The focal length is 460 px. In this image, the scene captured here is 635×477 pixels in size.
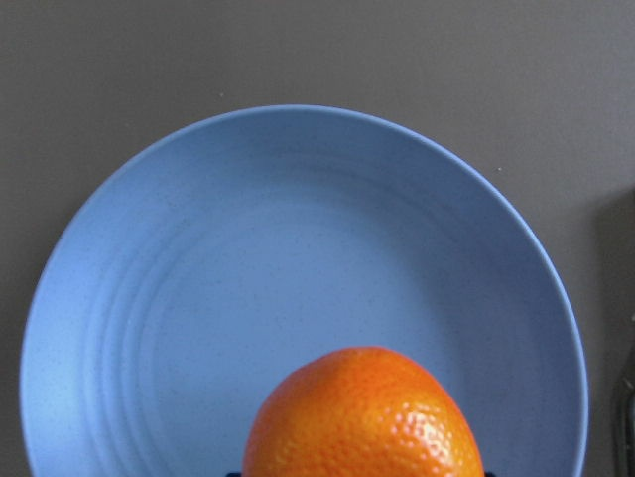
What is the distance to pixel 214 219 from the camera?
210mm

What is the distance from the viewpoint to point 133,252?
0.675 feet

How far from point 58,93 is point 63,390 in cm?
14.3

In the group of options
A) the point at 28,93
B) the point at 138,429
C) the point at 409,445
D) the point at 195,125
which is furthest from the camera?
the point at 28,93

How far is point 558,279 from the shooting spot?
0.17 m

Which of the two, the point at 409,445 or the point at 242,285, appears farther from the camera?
the point at 242,285

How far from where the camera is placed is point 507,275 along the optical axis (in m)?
0.18

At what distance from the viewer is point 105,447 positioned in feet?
0.66

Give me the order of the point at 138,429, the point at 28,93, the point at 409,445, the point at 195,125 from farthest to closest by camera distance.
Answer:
the point at 28,93
the point at 138,429
the point at 195,125
the point at 409,445

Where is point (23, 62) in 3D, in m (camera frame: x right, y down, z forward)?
(-0.151, -0.089, 0.233)

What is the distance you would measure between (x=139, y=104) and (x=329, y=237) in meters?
0.11

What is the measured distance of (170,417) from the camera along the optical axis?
0.21 metres

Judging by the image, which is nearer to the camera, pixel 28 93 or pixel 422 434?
pixel 422 434

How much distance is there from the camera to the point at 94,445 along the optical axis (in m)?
0.20

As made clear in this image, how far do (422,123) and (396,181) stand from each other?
34mm

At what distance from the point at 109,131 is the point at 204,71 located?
56 mm

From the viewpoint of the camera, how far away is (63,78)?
0.23 meters

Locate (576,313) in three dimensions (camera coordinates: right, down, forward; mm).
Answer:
(110, 33, 195)

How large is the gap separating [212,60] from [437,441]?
0.19 metres

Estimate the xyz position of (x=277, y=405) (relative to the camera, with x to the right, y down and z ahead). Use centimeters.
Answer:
(-1.2, 4.7, 12.8)

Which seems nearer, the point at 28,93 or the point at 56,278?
the point at 56,278

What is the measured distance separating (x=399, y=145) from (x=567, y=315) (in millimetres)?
89

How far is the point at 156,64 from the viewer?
0.735 feet
